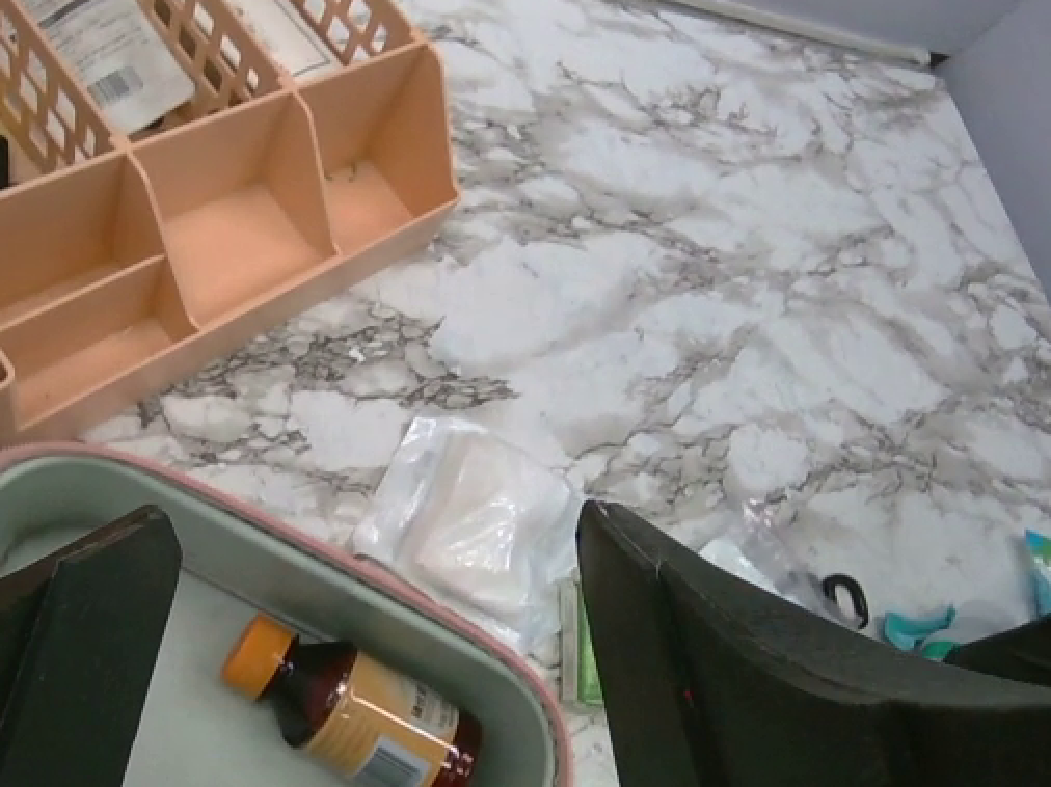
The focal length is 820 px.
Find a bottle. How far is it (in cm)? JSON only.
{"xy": [381, 729], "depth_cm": 29.7}
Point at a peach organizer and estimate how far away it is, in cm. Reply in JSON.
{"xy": [59, 262], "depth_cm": 33.6}
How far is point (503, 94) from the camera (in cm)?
52.5
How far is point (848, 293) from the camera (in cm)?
58.8
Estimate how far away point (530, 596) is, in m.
0.385
